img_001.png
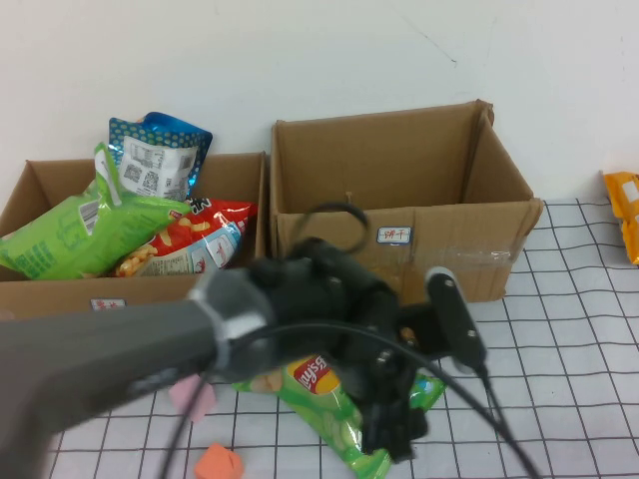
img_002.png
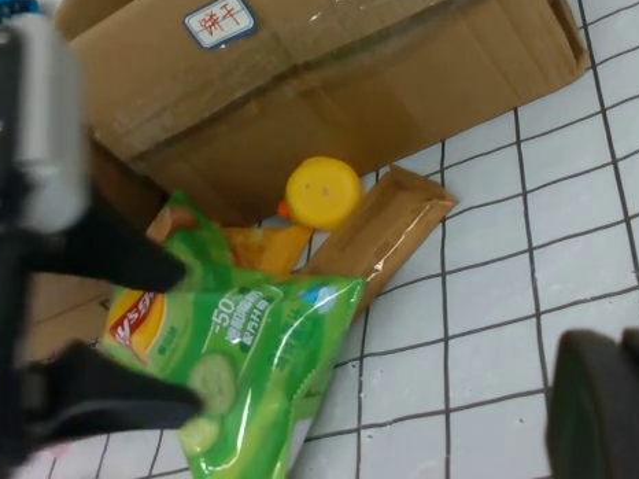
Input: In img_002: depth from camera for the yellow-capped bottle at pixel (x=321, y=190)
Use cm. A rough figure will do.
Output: 52cm
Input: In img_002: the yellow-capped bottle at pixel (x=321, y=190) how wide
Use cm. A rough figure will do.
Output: 5cm
